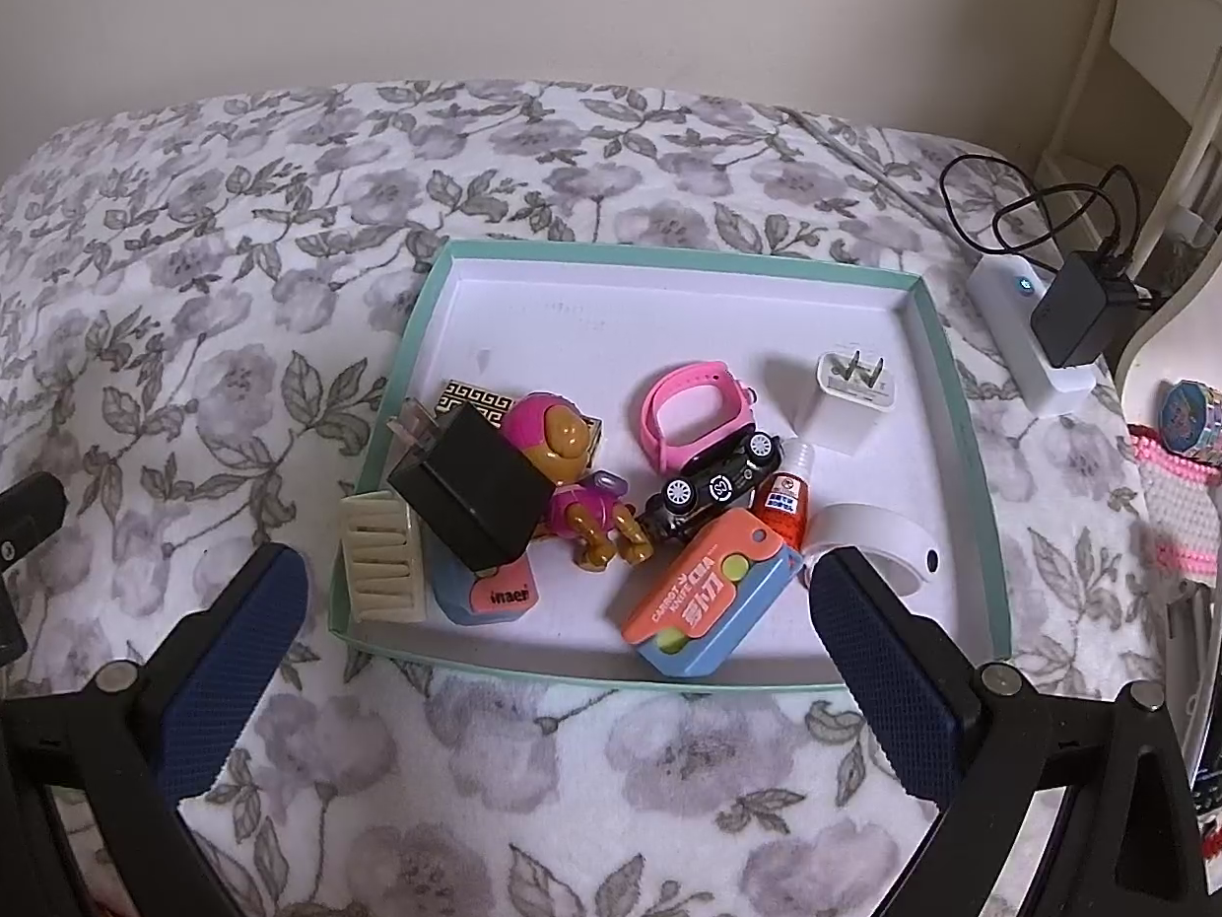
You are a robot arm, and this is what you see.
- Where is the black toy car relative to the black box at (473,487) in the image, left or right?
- Right.
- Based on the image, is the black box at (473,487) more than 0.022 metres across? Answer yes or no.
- Yes.
